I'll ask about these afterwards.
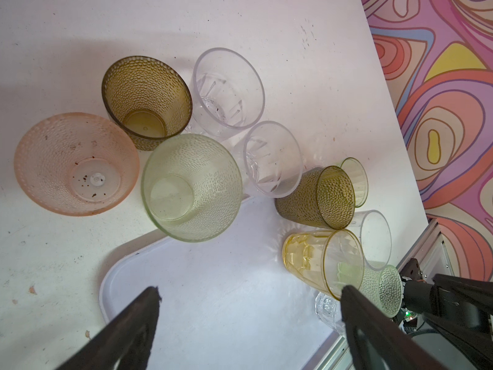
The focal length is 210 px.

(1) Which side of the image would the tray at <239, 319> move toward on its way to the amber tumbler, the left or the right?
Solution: right
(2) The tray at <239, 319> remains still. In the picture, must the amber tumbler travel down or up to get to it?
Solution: down
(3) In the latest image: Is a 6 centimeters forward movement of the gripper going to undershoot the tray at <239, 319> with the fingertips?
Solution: yep
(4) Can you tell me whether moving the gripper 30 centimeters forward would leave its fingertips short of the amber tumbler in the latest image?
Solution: nope
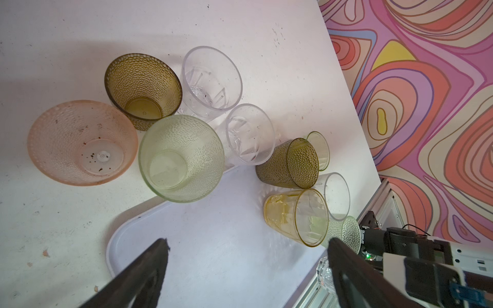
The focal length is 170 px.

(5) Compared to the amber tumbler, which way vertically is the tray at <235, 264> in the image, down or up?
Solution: down
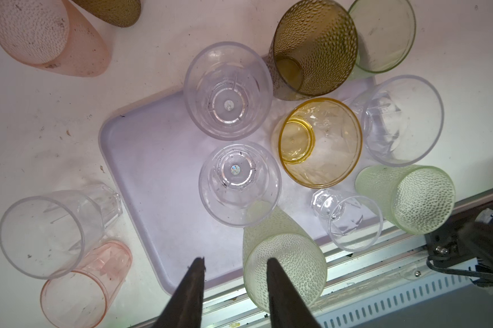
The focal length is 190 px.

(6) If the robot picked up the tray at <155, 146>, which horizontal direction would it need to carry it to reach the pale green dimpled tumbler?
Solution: right
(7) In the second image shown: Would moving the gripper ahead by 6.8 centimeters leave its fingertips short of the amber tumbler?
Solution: yep
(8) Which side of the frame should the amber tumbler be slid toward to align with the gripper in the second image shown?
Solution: left
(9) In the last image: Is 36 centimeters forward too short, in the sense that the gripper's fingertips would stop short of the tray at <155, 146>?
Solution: nope
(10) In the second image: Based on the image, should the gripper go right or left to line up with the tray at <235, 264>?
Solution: left
